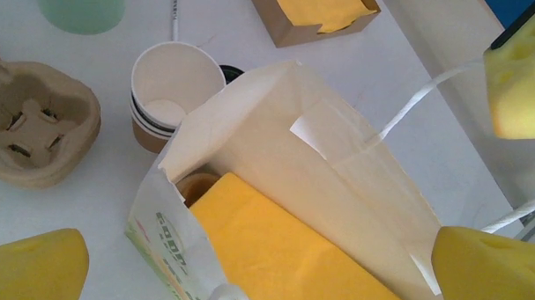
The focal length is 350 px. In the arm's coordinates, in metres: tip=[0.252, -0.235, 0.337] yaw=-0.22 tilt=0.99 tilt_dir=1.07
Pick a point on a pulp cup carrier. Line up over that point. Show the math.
Pulp cup carrier: at (23, 127)
Going straight down, the gripper lands at: (192, 268)
Gap right in the picture ≈ -0.135 m
Gap up in the picture ≈ 0.141 m
Picture right, in the arm's axes = (cos(yaw), sin(yaw)) = (cos(-0.22), sin(-0.22)) = (0.976, -0.218)
Picture up, in the arm's axes = (-sin(yaw), cos(yaw)) = (0.218, 0.976)
Move = gap right * picture right + gap up * picture up = -0.135 * (0.976, -0.218) + 0.141 * (0.218, 0.976) = (-0.101, 0.167) m
Goal = tip + move = (0.252, -0.235) + (-0.101, 0.167) = (0.151, -0.068) m
Length of the move = sqrt((-0.101)^2 + 0.167^2) = 0.195 m
Lined up already (within 0.02 m)? 0.195 >= 0.02, so no
